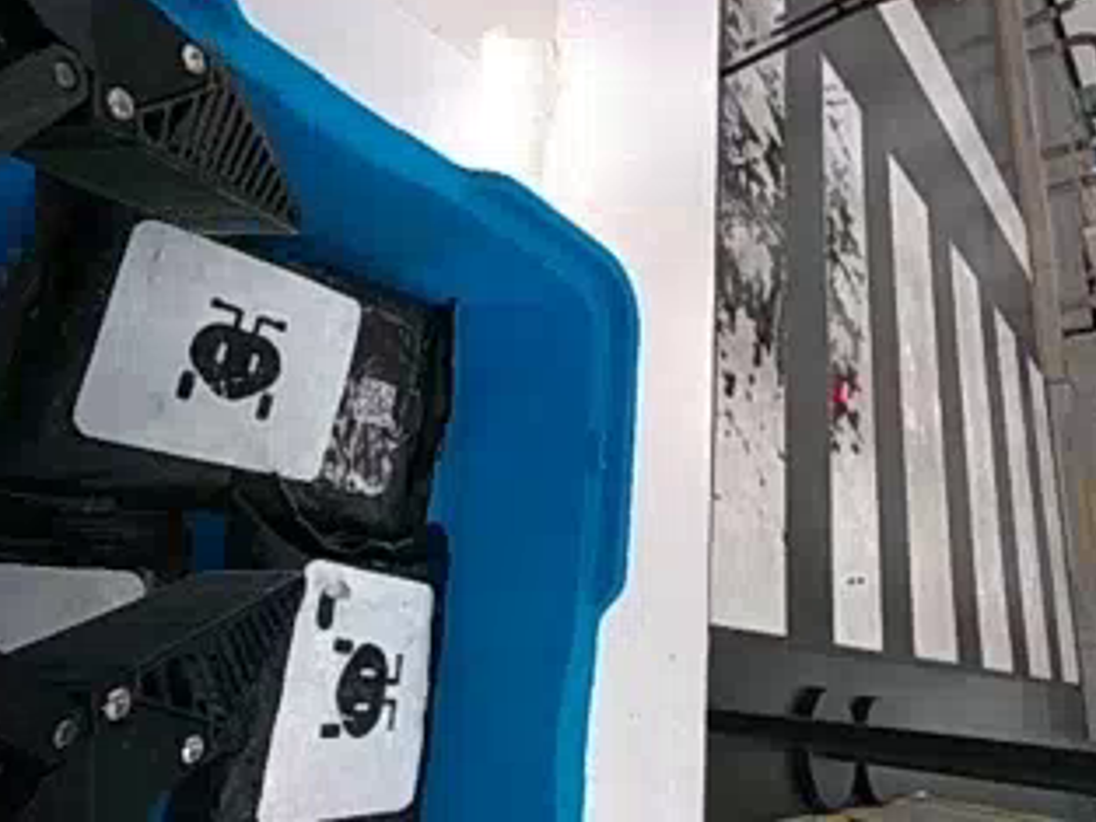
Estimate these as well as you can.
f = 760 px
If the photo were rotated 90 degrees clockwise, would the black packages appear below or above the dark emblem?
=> Below.
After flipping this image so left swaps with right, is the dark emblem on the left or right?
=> Right.
